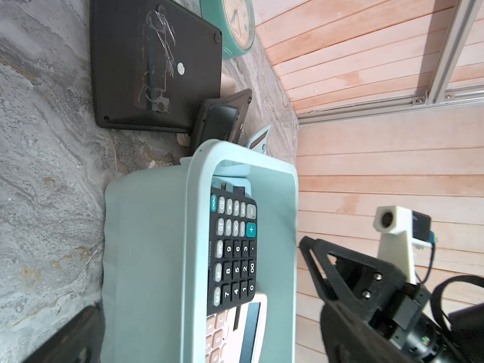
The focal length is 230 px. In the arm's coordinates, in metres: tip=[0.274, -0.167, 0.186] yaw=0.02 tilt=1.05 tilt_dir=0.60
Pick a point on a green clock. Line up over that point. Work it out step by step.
Green clock: at (226, 1)
Spot straight below the gripper: (43, 250)
Error right in the image ~ 0.214 m
Error up in the image ~ 0.314 m
Image right, in the arm's axes = (cos(yaw), sin(yaw)) = (cos(0.02), sin(0.02)) = (1.000, 0.020)
Image up, in the arm's axes = (-sin(yaw), cos(yaw)) = (-0.020, 1.000)
Move = error right * image right + error up * image up = 0.214 * (1.000, 0.020) + 0.314 * (-0.020, 1.000) = (0.208, 0.318) m
Target = tip + move = (0.274, -0.167) + (0.208, 0.318) = (0.482, 0.151) m
Distance to move = sqrt(0.208**2 + 0.318**2) = 0.380 m
Lined up before the move (within 0.02 m)? 0.380 >= 0.02, so no
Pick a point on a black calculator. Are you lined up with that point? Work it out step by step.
Black calculator: at (233, 208)
Spot straight below the gripper: (43, 250)
Error right in the image ~ 0.123 m
Error up in the image ~ 0.030 m
Image right, in the arm's axes = (cos(yaw), sin(yaw)) = (cos(0.02), sin(0.02)) = (1.000, 0.020)
Image up, in the arm's axes = (-sin(yaw), cos(yaw)) = (-0.020, 1.000)
Move = error right * image right + error up * image up = 0.123 * (1.000, 0.020) + 0.030 * (-0.020, 1.000) = (0.122, 0.032) m
Target = tip + move = (0.274, -0.167) + (0.122, 0.032) = (0.396, -0.135) m
Distance to move = sqrt(0.122**2 + 0.032**2) = 0.126 m
Lined up (within 0.02 m)? 0.126 >= 0.02, so no
